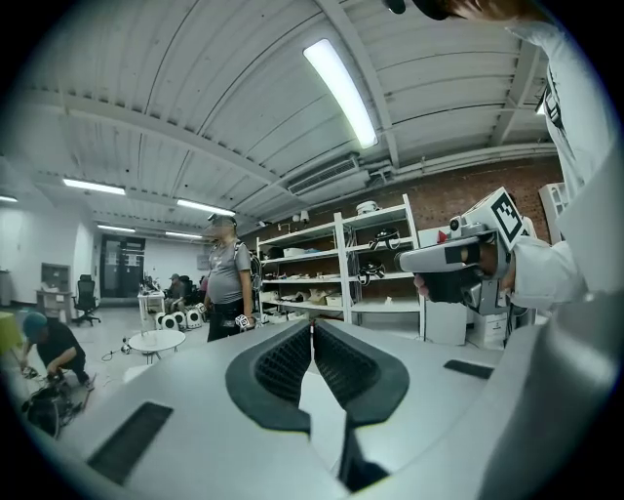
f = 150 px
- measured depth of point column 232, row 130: 155.7 centimetres
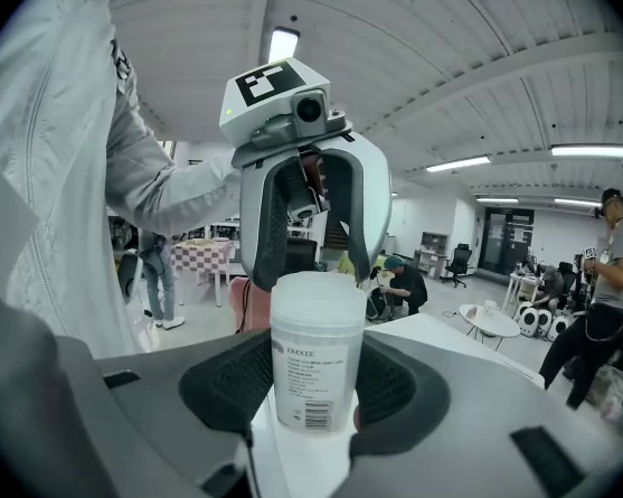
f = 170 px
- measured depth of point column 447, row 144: 239.8 centimetres
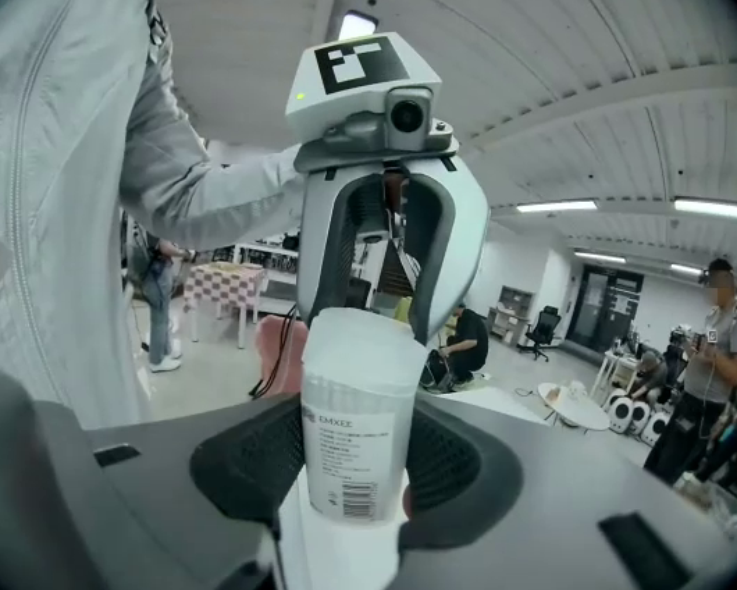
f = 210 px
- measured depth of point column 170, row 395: 126.0 centimetres
